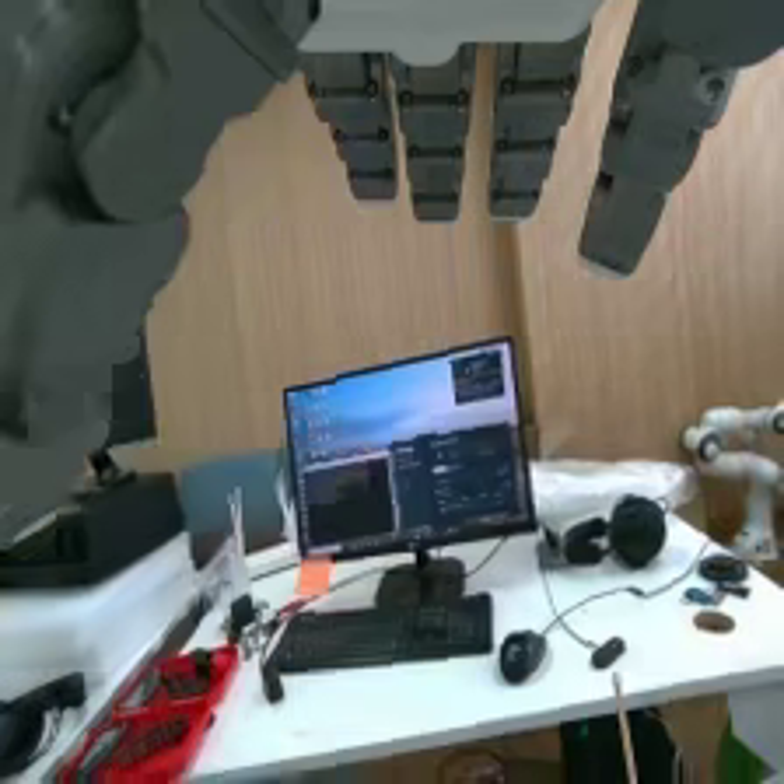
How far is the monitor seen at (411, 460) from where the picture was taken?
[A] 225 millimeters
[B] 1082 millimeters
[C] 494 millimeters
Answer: B
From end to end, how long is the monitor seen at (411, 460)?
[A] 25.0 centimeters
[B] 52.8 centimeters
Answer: B
